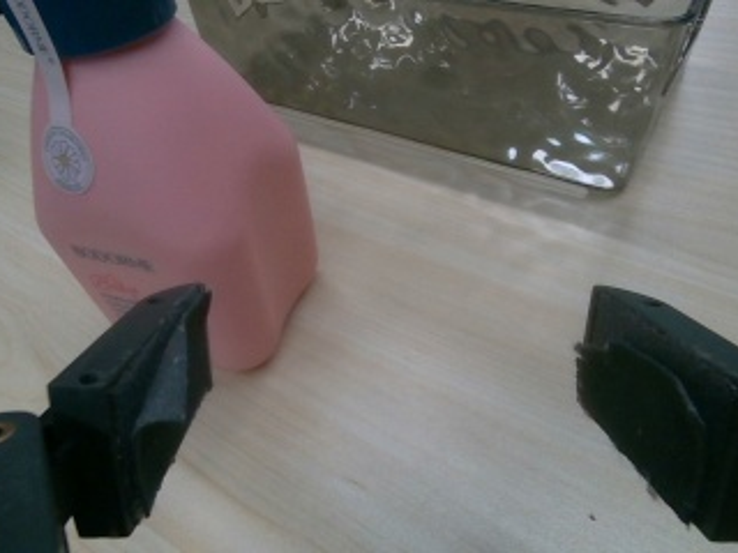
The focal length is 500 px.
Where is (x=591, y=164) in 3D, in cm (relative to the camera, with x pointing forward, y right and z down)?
(22.4, 9.8, -4.9)

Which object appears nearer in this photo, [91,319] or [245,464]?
[245,464]

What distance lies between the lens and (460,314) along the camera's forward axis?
0.634 ft

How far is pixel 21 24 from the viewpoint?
0.106 meters

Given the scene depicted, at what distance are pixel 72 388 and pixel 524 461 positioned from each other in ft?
0.434

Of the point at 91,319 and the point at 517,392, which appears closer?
the point at 517,392

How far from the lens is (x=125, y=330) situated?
0.076 metres

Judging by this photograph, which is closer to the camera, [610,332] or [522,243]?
[610,332]

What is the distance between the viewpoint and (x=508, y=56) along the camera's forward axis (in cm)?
20.8

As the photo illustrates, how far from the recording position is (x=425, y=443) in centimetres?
16.0

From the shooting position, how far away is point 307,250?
19.0cm

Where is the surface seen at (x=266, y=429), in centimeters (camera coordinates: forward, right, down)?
(16.7, -3.5, 5.2)

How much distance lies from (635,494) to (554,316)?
0.212 ft

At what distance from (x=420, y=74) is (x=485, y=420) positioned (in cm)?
15.9

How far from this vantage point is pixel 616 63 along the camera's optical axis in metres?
0.189

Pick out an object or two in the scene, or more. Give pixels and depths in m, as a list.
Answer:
- pink soap bottle (164, 197): 0.127 m
- small white tag (68, 157): 0.122 m

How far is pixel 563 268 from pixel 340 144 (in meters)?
0.139

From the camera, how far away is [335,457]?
15.9 centimetres
